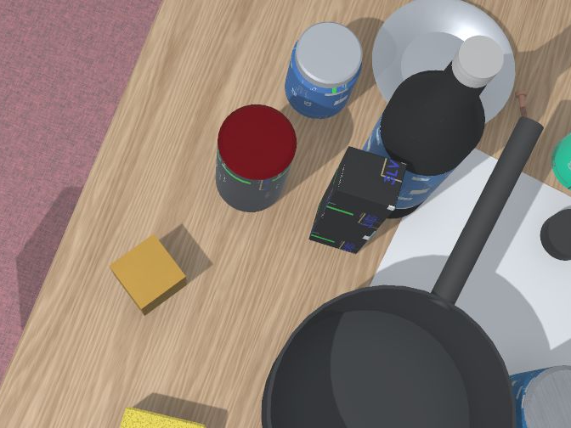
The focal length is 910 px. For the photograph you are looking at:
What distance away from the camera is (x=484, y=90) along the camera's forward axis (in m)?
0.909

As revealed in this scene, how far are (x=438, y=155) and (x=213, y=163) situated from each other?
0.859 feet

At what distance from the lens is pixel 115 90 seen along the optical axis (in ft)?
6.050

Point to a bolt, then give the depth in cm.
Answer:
(522, 101), 91.1 cm

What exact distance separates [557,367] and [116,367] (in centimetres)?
38.3

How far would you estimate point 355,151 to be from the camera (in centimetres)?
69.8

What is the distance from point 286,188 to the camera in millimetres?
877

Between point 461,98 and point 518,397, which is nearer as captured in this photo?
point 461,98

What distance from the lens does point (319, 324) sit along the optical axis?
33.22 inches

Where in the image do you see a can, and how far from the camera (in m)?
(254, 157), 0.754 m

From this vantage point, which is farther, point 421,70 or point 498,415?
point 421,70

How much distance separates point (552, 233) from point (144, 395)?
0.409 meters

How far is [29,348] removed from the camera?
0.821 m

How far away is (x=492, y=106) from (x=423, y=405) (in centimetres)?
29.8

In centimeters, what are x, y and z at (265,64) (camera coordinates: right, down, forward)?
(-2.0, -14.8, 90.5)

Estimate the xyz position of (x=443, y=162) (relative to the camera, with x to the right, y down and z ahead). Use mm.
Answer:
(120, -39, 698)

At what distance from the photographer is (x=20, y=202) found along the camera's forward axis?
1773 millimetres

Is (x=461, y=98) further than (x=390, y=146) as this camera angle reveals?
No

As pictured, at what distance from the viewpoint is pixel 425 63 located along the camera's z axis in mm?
915

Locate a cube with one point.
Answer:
[149,274]
